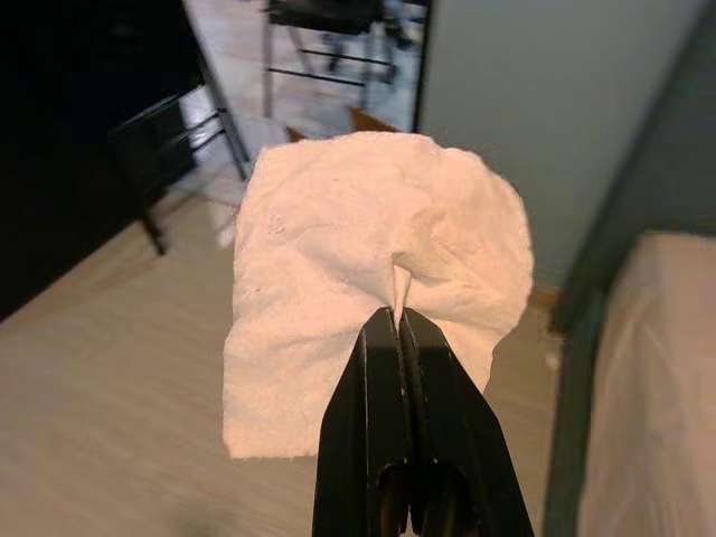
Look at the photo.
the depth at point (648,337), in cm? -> 68.4 cm
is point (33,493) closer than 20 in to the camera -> Nope
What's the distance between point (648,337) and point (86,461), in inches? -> 39.5 in
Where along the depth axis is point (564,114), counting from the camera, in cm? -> 84.0 cm
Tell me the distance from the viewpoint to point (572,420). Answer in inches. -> 33.8 in
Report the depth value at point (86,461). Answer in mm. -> 862 mm
